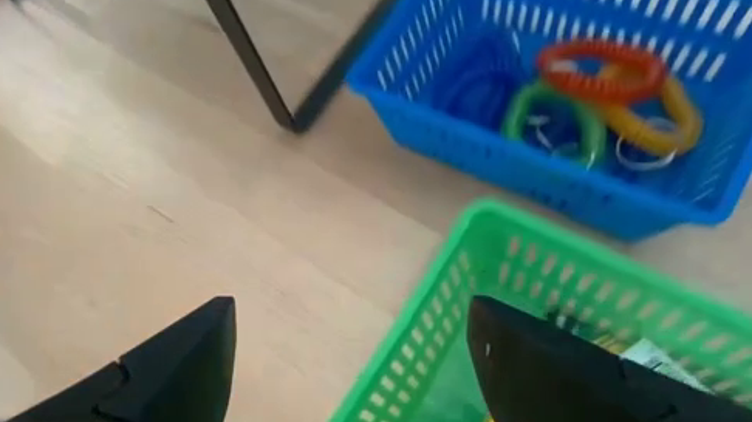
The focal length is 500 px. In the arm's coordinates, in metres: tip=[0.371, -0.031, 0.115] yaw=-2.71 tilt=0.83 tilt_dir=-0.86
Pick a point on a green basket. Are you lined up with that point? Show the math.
Green basket: pixel (410, 415)
Where the gripper would land, going straight down: (411, 382)
Gap right in the image: about -0.003 m
Gap up in the image: about -0.010 m
Image right, in the arm's axes = (cos(yaw), sin(yaw)) = (cos(-2.71), sin(-2.71)) = (-0.908, -0.418)
Image up, in the arm's axes = (-sin(yaw), cos(yaw)) = (0.418, -0.908)
Move = gap right * image right + gap up * image up = -0.003 * (-0.908, -0.418) + (-0.010) * (0.418, -0.908) = (-0.001, 0.010) m
New position = tip + move = (0.371, -0.031) + (-0.001, 0.010) = (0.370, -0.021) m
Length of the move = sqrt((-0.001)^2 + 0.010^2) = 0.010 m
Lined up (within 0.02 m)? 0.010 < 0.02, so yes
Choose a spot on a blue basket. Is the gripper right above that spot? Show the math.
Blue basket: pixel (717, 14)
Where the gripper would land, going straight down: (411, 382)
Gap right in the image: about 0.142 m
Gap up in the image: about 0.146 m
Image right, in the arm's axes = (cos(yaw), sin(yaw)) = (cos(-2.71), sin(-2.71)) = (-0.908, -0.418)
Image up, in the arm's axes = (-sin(yaw), cos(yaw)) = (0.418, -0.908)
Move = gap right * image right + gap up * image up = 0.142 * (-0.908, -0.418) + 0.146 * (0.418, -0.908) = (-0.068, -0.192) m
New position = tip + move = (0.371, -0.031) + (-0.068, -0.192) = (0.303, -0.223) m
Length of the move = sqrt((-0.068)^2 + (-0.192)^2) = 0.204 m
Lined up (within 0.02 m)? 0.204 >= 0.02, so no
